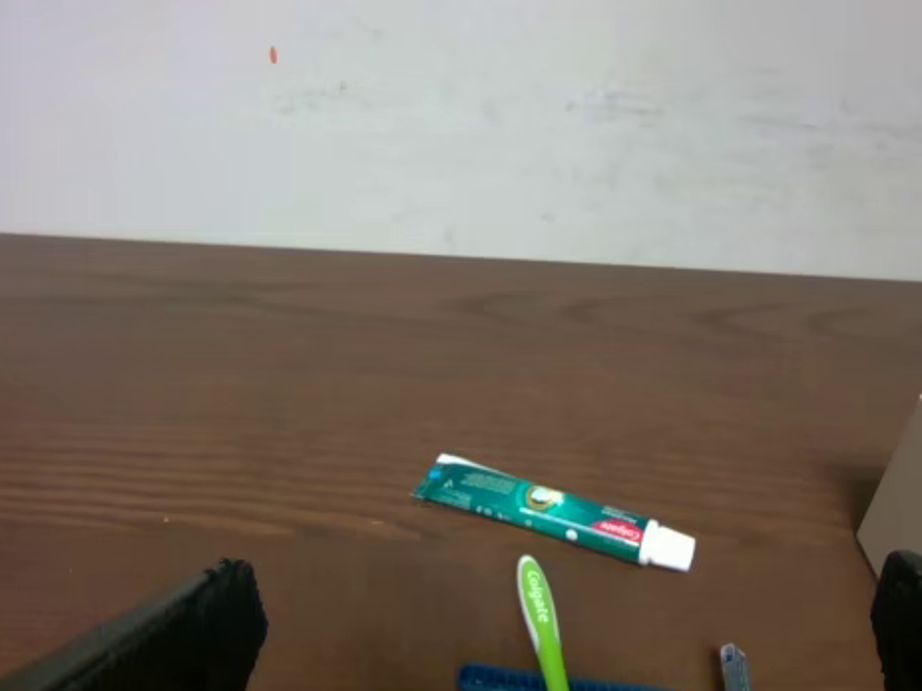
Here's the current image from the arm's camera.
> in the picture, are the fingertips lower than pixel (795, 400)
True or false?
true
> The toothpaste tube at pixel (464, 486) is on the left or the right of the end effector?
left
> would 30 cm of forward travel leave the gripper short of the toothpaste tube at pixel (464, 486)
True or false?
false
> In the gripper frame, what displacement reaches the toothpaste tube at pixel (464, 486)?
0.044 m to the left / 0.133 m down / 0.200 m forward
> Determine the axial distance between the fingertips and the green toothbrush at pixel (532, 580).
0.139 m
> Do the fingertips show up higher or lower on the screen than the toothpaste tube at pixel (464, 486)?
lower
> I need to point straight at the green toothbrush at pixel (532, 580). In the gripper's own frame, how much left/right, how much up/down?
0.008 m to the left / 0.137 m down
